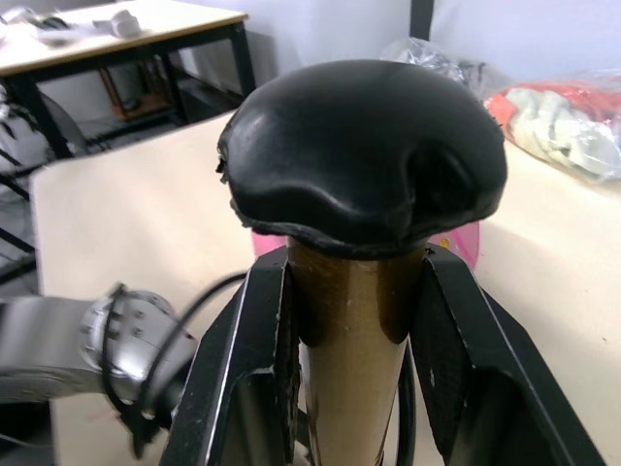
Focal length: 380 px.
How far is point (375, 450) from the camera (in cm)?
11.5
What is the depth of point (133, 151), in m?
0.660
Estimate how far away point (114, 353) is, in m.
0.226
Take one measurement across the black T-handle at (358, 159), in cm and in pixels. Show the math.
Physical span ≈ 4.7 cm
Opposite edges: (224, 173), (502, 145)
Apparent span = √((502 − 224)² + (173 − 145)²) = 279 px
